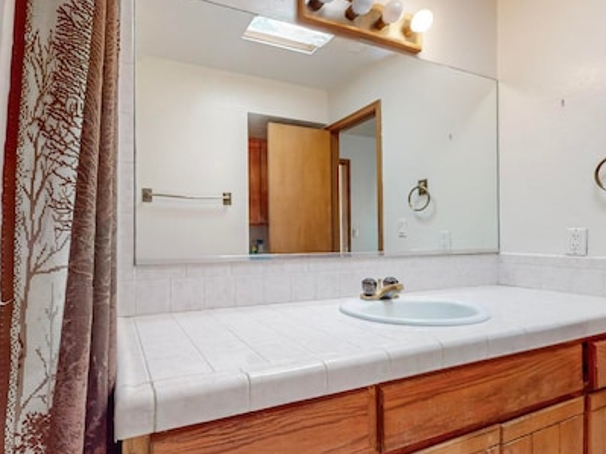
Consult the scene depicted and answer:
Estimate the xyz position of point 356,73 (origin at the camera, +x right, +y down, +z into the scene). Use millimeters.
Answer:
(205, -602, 1520)

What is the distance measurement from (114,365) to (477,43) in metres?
1.97

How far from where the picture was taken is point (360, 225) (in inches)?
59.8

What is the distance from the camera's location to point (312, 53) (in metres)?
1.42

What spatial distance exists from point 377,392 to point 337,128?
101cm

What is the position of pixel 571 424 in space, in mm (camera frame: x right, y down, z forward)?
(751, 555, 1089)

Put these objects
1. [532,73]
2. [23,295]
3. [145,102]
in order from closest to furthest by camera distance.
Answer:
[23,295]
[145,102]
[532,73]

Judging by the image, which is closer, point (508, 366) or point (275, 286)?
point (508, 366)

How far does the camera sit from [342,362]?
2.35 ft

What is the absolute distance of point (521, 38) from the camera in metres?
1.77

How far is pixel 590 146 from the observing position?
4.99 feet

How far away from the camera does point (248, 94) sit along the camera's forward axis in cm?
131

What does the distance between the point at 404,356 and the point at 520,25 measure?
1718mm

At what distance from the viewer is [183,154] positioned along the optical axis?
1.18 metres

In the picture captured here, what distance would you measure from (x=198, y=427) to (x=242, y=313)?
542mm

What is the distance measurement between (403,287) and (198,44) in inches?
43.6

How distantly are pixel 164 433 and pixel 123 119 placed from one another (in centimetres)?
87

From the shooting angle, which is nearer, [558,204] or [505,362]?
[505,362]

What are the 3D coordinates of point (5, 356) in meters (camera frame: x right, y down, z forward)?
(-0.36, 0.16, 0.44)

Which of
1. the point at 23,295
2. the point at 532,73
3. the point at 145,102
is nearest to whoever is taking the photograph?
the point at 23,295

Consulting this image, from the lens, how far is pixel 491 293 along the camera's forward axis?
5.11 feet

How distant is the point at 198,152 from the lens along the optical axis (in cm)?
121

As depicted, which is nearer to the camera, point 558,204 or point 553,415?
point 553,415
